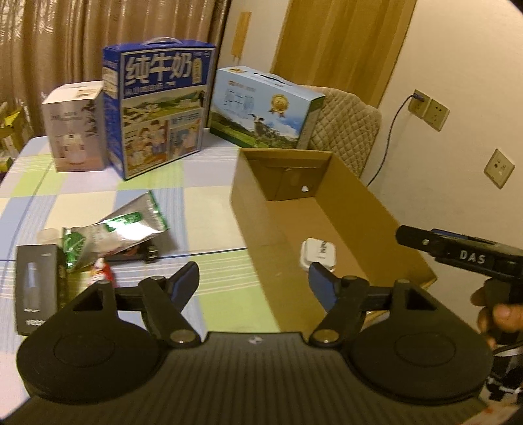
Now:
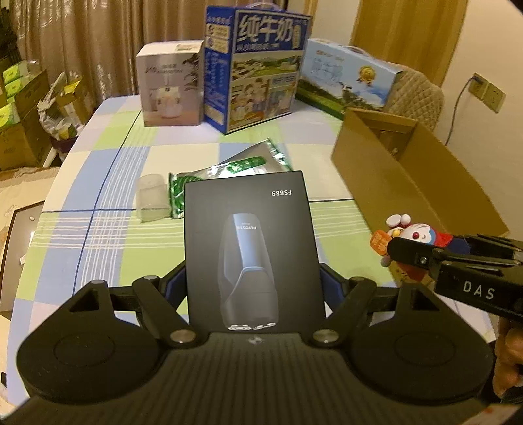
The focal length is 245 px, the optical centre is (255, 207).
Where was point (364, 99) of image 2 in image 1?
[277, 131]
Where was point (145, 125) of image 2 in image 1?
[57, 170]
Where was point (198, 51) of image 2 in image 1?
[94, 96]
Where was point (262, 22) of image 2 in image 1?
[153, 61]
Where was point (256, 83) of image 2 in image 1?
[151, 126]
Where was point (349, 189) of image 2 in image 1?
[244, 237]
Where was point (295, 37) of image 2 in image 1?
[196, 71]
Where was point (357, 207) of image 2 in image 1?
[249, 257]
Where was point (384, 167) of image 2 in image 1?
[265, 219]
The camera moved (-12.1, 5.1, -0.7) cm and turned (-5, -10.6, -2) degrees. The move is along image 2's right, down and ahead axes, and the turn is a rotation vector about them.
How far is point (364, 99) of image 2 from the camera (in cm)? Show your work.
In image 1: (277, 131)
Lens distortion: too large to triangulate
Estimated depth ≈ 55.5 cm
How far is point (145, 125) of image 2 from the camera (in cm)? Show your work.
In image 1: (57, 170)
Lens distortion: too large to triangulate
Estimated depth ≈ 50.8 cm
